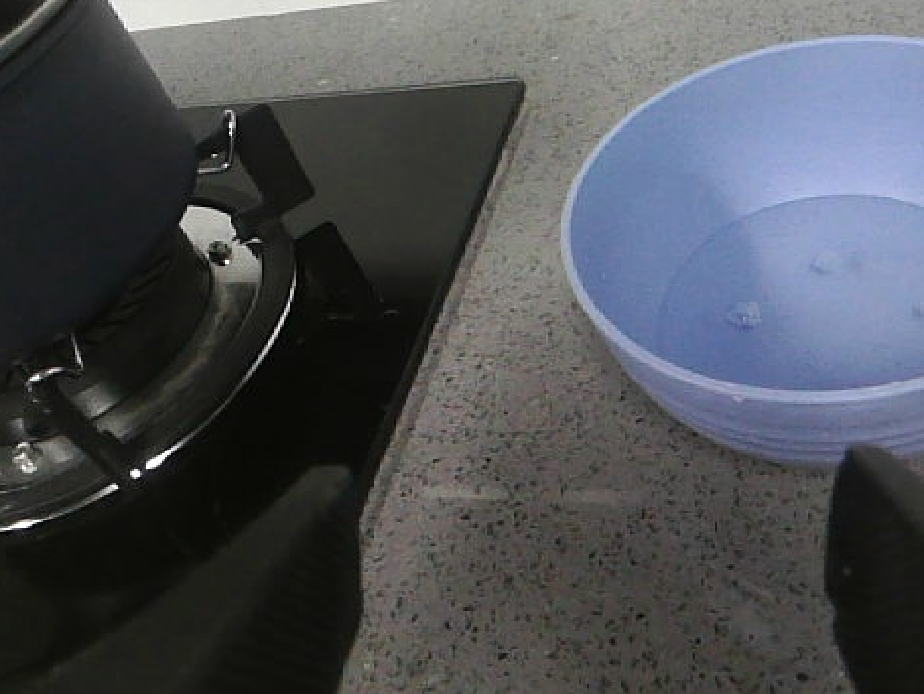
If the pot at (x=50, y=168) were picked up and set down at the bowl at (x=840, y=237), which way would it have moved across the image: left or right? right
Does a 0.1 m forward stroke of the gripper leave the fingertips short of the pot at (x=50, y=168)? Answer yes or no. yes
